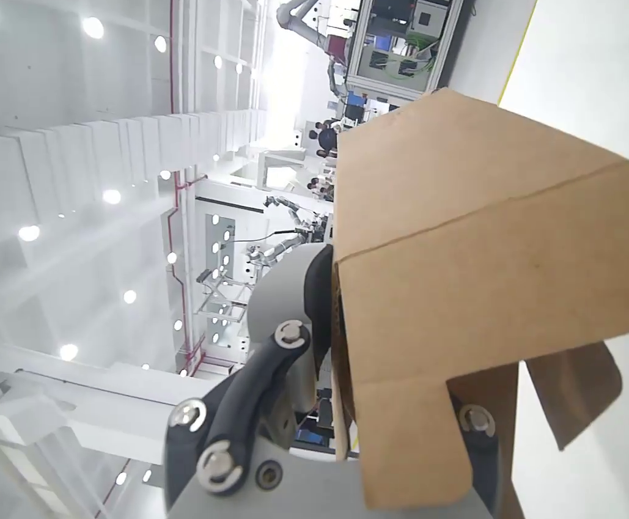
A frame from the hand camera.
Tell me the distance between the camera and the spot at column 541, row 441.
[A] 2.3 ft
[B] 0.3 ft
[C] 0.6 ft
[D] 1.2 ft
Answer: C
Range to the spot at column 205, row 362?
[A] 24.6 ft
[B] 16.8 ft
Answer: A
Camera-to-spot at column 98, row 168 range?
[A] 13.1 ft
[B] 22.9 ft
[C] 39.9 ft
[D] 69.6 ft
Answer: A
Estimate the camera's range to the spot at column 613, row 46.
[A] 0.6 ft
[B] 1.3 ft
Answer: A
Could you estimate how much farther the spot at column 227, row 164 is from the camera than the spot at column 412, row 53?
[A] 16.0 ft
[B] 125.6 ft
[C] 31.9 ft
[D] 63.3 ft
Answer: A
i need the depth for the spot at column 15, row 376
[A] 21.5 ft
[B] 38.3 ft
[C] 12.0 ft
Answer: C
